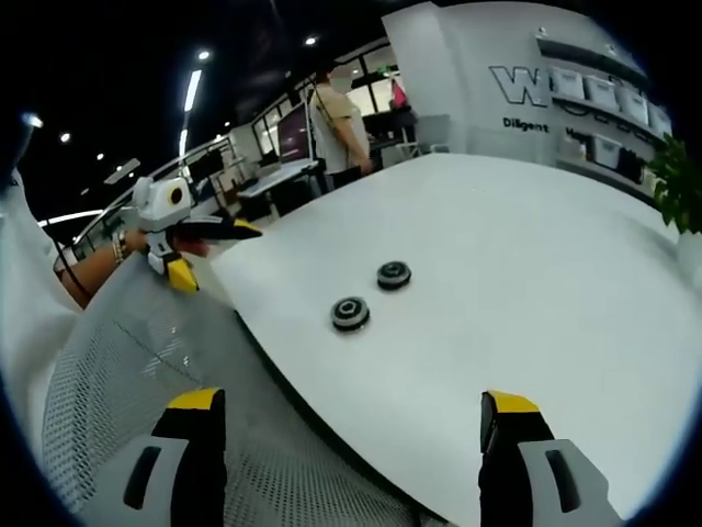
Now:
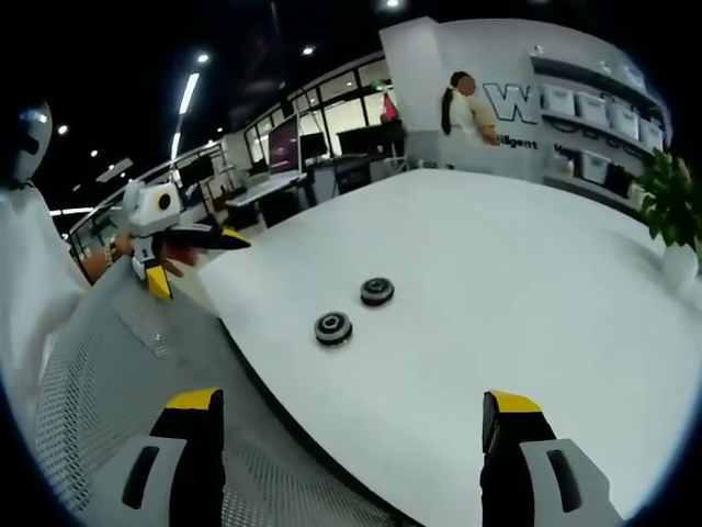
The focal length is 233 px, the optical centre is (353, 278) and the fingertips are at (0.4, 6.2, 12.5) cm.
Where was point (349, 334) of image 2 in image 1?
[366, 320]
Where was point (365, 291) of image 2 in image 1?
[382, 275]
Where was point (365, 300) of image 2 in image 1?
[382, 284]
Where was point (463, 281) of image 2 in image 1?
[478, 264]
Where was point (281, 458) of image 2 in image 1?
[297, 449]
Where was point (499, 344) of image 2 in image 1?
[513, 330]
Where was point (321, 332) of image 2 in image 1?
[338, 317]
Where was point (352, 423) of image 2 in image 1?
[369, 411]
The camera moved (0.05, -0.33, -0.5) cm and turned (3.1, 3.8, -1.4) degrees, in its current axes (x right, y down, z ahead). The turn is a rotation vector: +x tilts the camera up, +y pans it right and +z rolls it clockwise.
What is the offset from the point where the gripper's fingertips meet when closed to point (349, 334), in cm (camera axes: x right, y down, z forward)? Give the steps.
Same point in image 1: (366, 320)
Lens distortion: small
Without the rotation = (366, 320) rotated by (-3.1, -3.8, 1.4) degrees = (349, 333)
Parallax in y = 333 - 334 = -1 px, too small to triangulate
Depth ≈ 25.1 cm
Right of the camera ≈ -0.5 cm
Down from the camera ≈ 6.2 cm
From the fingertips = (right, down, depth) - fingertips = (-0.5, 6.2, 25.1) - (0.4, 6.2, 12.5) = (-0.9, 0.0, 12.6) cm
Would closing now pinch that exact spot? no
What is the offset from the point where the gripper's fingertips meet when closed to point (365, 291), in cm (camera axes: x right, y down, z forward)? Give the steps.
Same point in image 1: (382, 275)
Lens distortion: small
Without the rotation = (382, 275) rotated by (-3.1, -3.8, 1.4) degrees = (366, 288)
Parallax in y = 288 - 291 = -3 px, too small to triangulate
Depth ≈ 29.6 cm
Right of the camera = (x - centre x) × depth / focal length = (365 - 353) × 29.6 / 233 = 1.5 cm
Down from the camera = (y - centre y) × depth / focal length = (291 - 278) × 29.6 / 233 = 1.7 cm
From the fingertips = (right, down, depth) - fingertips = (1.5, 1.7, 29.6) - (0.4, 6.2, 12.5) = (1.1, -4.5, 17.1) cm
Would closing now pinch that exact spot? no
